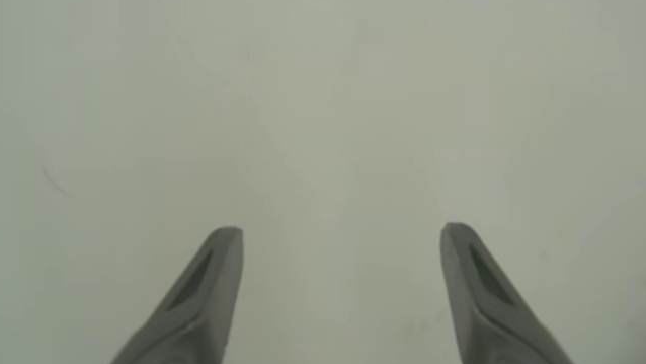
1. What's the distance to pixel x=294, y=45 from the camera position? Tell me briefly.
Seen from the camera, pixel x=294, y=45 lies at a depth of 38.0 centimetres.
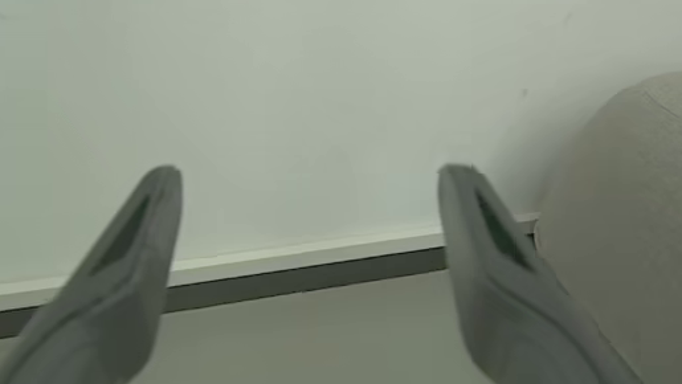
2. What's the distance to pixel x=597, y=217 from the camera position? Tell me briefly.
Seen from the camera, pixel x=597, y=217 lies at a depth of 61.9 centimetres.
